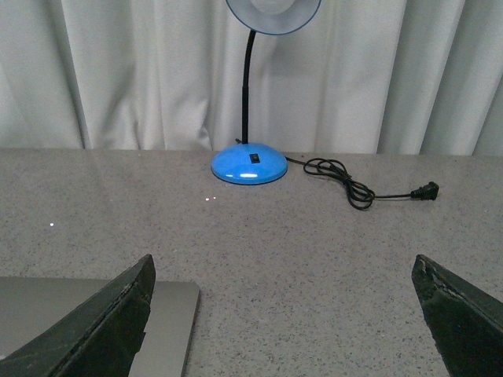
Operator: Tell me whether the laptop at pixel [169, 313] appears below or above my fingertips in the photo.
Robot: The laptop at pixel [169, 313] appears below the fingertips in the photo.
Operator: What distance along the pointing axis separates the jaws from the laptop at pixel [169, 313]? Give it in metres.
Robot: Around 0.125 metres to go.
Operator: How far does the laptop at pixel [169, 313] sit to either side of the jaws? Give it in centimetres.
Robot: For the laptop at pixel [169, 313]: 8.8 centimetres left.
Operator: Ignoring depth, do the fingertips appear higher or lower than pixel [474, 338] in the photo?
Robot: In the photo, the fingertips appear higher than pixel [474, 338].
